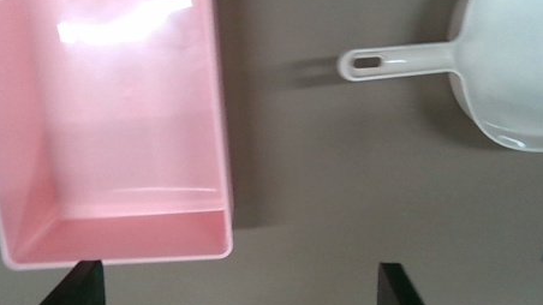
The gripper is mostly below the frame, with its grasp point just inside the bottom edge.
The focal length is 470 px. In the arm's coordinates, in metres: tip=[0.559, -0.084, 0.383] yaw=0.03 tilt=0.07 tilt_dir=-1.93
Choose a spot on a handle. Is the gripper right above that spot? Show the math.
Handle: pixel (428, 58)
Where the gripper would land: (271, 115)
Error right in the image ≈ 0.173 m
Error up in the image ≈ 0.065 m
Image right, in the arm's axes = (cos(yaw), sin(yaw)) = (cos(0.03), sin(0.03)) = (1.000, 0.030)
Image up, in the arm's axes = (-sin(yaw), cos(yaw)) = (-0.030, 1.000)
Move = error right * image right + error up * image up = 0.173 * (1.000, 0.030) + 0.065 * (-0.030, 1.000) = (0.171, 0.070) m
New position = tip + move = (0.559, -0.084) + (0.171, 0.070) = (0.730, -0.014) m
Length of the move = sqrt(0.171^2 + 0.070^2) = 0.185 m
Lined up (within 0.02 m)? 0.185 >= 0.02, so no
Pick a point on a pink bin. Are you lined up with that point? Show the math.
Pink bin: pixel (87, 36)
Where the gripper would land: (271, 115)
Error right in the image ≈ -0.210 m
Error up in the image ≈ 0.096 m
Image right, in the arm's axes = (cos(yaw), sin(yaw)) = (cos(0.03), sin(0.03)) = (1.000, 0.030)
Image up, in the arm's axes = (-sin(yaw), cos(yaw)) = (-0.030, 1.000)
Move = error right * image right + error up * image up = -0.210 * (1.000, 0.030) + 0.096 * (-0.030, 1.000) = (-0.213, 0.090) m
New position = tip + move = (0.559, -0.084) + (-0.213, 0.090) = (0.346, 0.006) m
Length of the move = sqrt((-0.213)^2 + 0.090^2) = 0.231 m
Lined up (within 0.02 m)? 0.231 >= 0.02, so no
